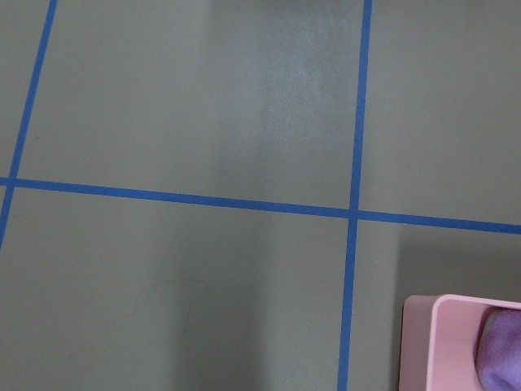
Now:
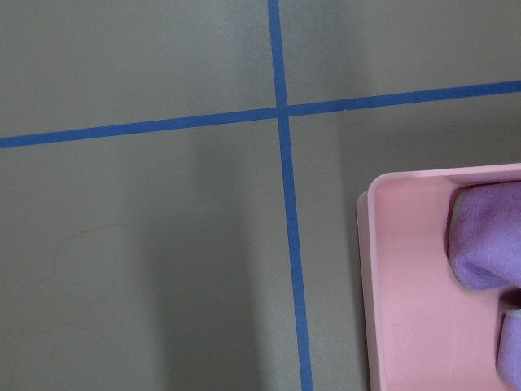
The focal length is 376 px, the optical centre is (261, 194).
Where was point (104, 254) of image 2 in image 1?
[180, 304]
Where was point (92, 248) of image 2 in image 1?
[171, 297]
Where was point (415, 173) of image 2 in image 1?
[471, 298]
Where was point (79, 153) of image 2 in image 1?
[177, 214]
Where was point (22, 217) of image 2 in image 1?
[116, 258]
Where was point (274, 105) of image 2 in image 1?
[347, 207]
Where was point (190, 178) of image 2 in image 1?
[267, 254]
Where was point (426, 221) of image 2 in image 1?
[460, 330]
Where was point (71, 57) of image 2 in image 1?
[187, 135]
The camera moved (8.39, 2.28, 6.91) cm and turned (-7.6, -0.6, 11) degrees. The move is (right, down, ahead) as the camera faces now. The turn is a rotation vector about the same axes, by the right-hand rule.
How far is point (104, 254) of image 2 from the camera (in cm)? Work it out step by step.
Match in image 1: (180, 304)
Lens distortion: small
Corrected for the turn = (180, 304) rotated by (7.6, 0.6, -11) degrees = (204, 264)
Parallax in x = 204 - 104 = 100 px
Pixels from centre = 204 - 261 = -57 px
Depth = (focal length * move right - pixels from centre * move ahead) / parallax = (376 * 8.39 - (-57) * 6.91) / 100 = (3154.64 - (-393.87)) / 100 = 3548.51 / 100 = 35.5 cm
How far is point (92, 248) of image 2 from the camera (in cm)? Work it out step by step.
Match in image 1: (171, 297)
Lens distortion: small
Corrected for the turn = (171, 297) rotated by (7.6, 0.6, -11) degrees = (194, 259)
Parallax in x = 194 - 92 = 102 px
Pixels from centre = 194 - 261 = -67 px
Depth = (focal length * move right - pixels from centre * move ahead) / parallax = (376 * 8.39 - (-67) * 6.91) / 102 = (3154.64 - (-462.97)) / 102 = 3617.61 / 102 = 35.5 cm
